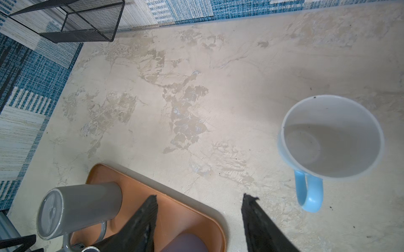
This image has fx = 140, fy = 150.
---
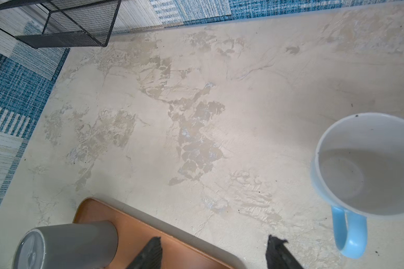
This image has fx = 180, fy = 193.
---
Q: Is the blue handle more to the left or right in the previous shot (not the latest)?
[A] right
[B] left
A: [A] right
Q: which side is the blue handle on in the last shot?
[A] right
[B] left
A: [A] right
